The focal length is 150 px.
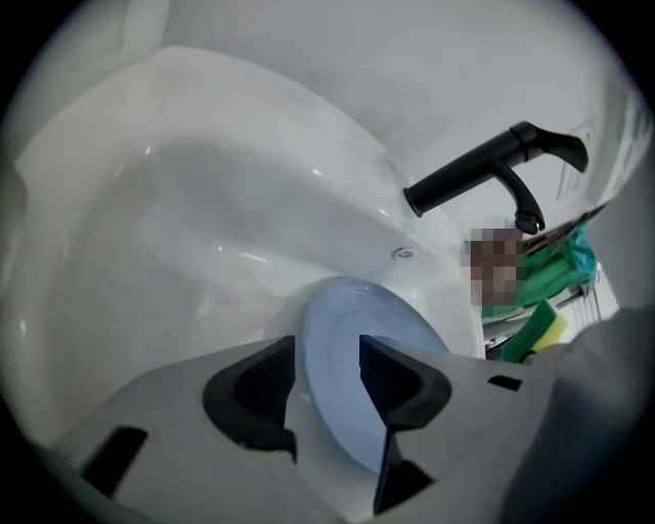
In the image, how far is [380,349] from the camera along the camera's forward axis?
8.5cm

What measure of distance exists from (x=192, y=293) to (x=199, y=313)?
0.065 feet

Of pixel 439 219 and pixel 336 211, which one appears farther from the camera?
pixel 439 219

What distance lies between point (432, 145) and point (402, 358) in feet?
0.92

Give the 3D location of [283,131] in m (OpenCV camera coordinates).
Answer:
(-0.031, -0.094, 0.090)

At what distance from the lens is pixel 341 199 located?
12.5 cm

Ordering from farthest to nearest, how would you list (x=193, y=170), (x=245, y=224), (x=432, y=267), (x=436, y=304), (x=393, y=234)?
(x=436, y=304), (x=432, y=267), (x=393, y=234), (x=245, y=224), (x=193, y=170)

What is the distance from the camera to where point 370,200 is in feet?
0.45

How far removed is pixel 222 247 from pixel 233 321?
0.246 ft

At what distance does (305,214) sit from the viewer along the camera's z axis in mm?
132

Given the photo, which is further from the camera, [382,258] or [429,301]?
[429,301]

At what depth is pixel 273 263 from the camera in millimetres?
167

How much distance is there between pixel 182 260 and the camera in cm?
11.6

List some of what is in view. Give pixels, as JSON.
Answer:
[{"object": "plate", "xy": [338, 359]}]

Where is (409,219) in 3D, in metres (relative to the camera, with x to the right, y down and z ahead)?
(0.099, -0.051, 0.173)

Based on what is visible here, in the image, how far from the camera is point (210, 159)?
72 millimetres

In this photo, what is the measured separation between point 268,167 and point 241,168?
1.8 centimetres

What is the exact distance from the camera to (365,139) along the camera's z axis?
152mm
